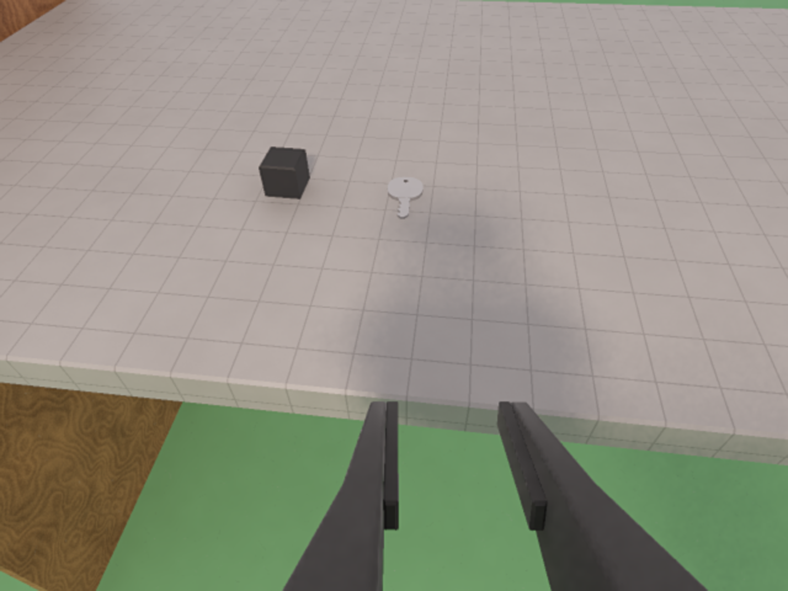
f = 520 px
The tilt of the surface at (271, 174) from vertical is 2°.
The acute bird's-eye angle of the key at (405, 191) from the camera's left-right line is 85°.
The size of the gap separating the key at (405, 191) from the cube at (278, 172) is 0.06 metres.
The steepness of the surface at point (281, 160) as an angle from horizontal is 1°.
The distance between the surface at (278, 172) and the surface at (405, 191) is 0.09 metres.
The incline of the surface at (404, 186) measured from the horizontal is 1°.
